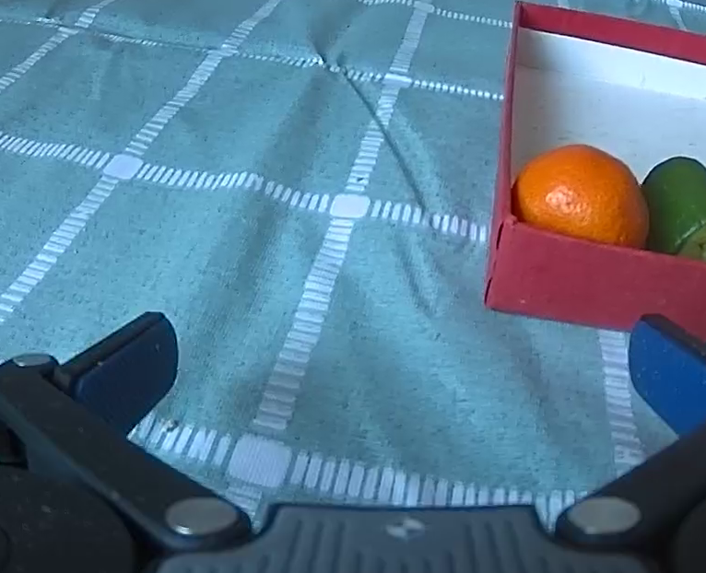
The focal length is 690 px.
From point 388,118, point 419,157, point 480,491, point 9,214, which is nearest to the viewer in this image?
point 480,491

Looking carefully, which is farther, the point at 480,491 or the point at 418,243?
the point at 418,243

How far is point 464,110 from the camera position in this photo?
0.967 feet

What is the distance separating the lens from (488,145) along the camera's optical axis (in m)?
0.274

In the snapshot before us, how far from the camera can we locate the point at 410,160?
0.861 ft

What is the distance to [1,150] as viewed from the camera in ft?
0.809

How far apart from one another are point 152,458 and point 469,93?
27.0 cm

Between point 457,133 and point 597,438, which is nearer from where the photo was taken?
point 597,438

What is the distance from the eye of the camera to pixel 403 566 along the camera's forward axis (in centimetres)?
6.0

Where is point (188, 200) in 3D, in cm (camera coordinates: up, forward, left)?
(2.9, 23.4, 5.7)

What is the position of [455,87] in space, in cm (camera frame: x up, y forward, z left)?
(9.3, 31.2, -4.8)

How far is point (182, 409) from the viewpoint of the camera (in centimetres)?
17.0

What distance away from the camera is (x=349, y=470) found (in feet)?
0.531

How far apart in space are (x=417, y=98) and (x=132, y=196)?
13.7 cm

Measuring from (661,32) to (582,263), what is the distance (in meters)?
0.195

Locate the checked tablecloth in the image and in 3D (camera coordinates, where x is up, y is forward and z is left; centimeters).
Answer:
[103,121], at (6.5, 26.8, 10.5)

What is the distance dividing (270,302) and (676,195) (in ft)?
0.431

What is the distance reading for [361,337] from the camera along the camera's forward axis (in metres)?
0.195
